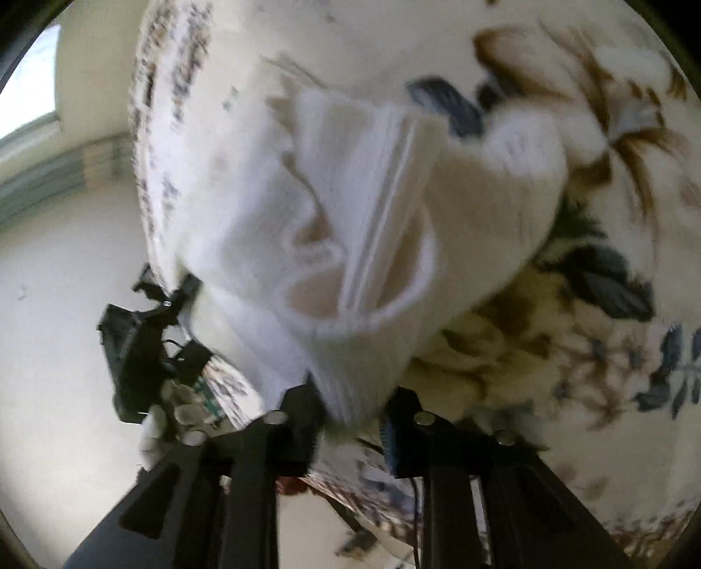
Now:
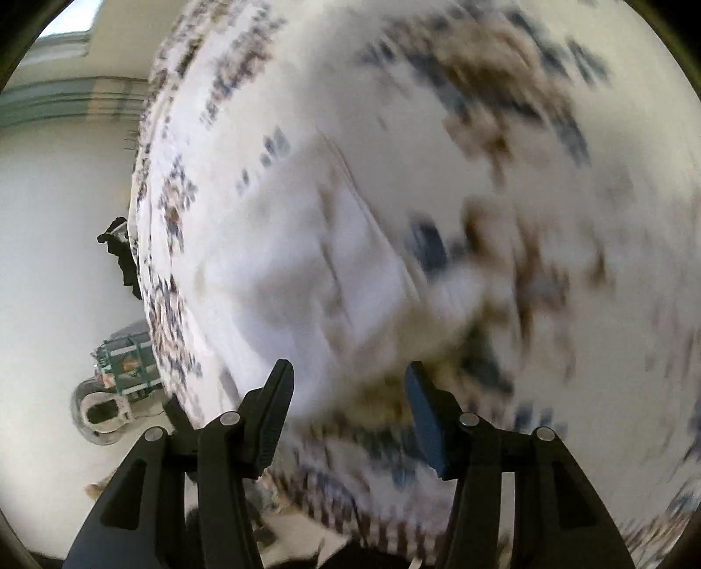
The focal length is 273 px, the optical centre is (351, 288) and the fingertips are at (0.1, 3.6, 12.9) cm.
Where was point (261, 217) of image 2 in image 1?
[221, 172]
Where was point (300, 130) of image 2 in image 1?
[246, 69]
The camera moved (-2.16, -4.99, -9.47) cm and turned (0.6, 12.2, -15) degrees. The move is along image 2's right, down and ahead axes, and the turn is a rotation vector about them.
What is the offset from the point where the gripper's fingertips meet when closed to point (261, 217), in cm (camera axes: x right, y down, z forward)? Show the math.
Same point in image 1: (221, 172)
Lens distortion: too large to triangulate
Estimated depth ≈ 29.9 cm
Right of the camera ≈ -10.6 cm
Down from the camera ≈ -8.3 cm
From the fingertips = (right, down, depth) − fingertips = (-10.6, -8.3, 29.9) − (0.1, 3.6, 12.9) = (-10.7, -11.9, 17.0) cm
Would the fingertips close on that exact spot? no
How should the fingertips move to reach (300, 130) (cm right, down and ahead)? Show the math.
Same point in image 1: (246, 69)
Lens distortion: too large to triangulate
Estimated depth ≈ 24.7 cm
Right of the camera ≈ -5.3 cm
Down from the camera ≈ -16.5 cm
From the fingertips = (right, down, depth) − fingertips = (-5.3, -16.5, 24.7) − (0.1, 3.6, 12.9) = (-5.4, -20.1, 11.8) cm
Would the fingertips close on that exact spot? no
